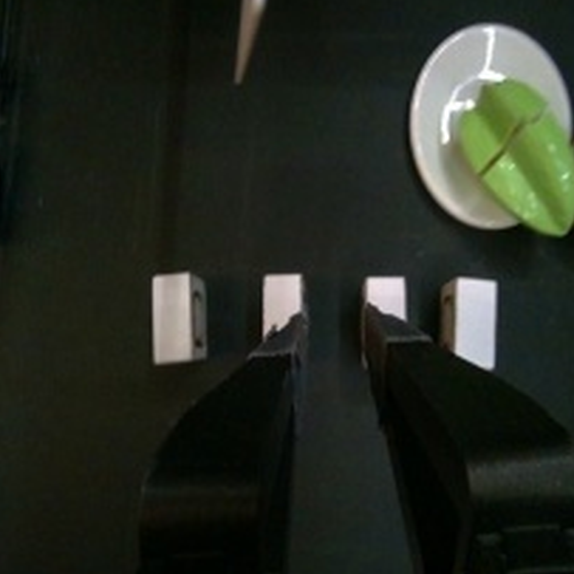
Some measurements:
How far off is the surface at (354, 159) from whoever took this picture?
The depth is 0.272 m.
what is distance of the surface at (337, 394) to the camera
Estimated at 0.258 m.
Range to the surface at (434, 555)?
That's 0.100 m.
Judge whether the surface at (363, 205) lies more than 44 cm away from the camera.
no
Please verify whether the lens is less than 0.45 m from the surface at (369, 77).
yes
